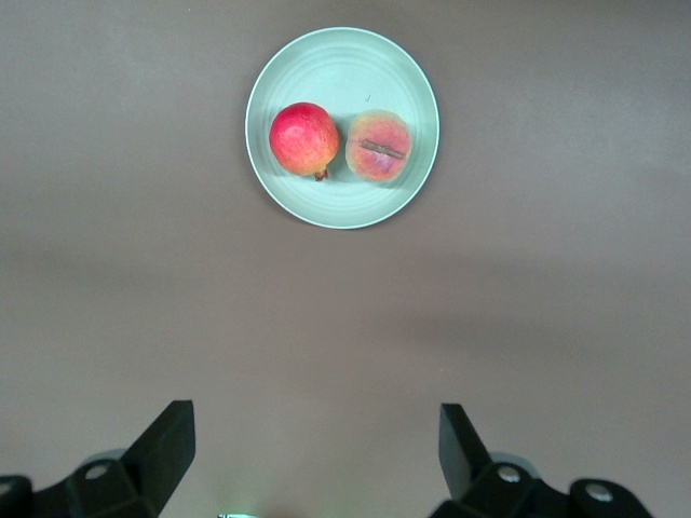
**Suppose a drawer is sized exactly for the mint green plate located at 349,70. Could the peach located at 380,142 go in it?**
yes

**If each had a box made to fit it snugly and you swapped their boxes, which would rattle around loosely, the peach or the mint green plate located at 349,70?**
the peach

